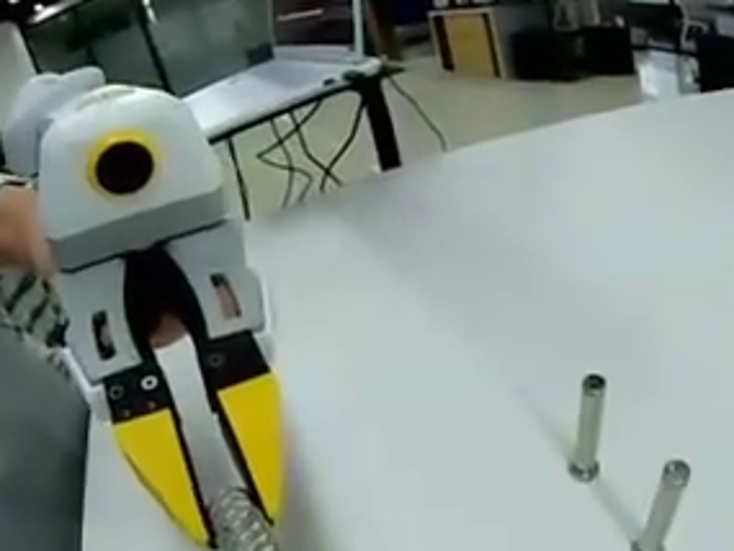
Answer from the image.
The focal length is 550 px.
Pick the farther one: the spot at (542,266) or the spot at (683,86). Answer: The spot at (683,86)
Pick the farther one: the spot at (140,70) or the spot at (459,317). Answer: The spot at (140,70)
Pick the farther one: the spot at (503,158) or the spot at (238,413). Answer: The spot at (503,158)
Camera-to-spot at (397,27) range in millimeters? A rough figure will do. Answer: 5432 mm
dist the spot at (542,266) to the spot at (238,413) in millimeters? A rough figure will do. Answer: 322 mm
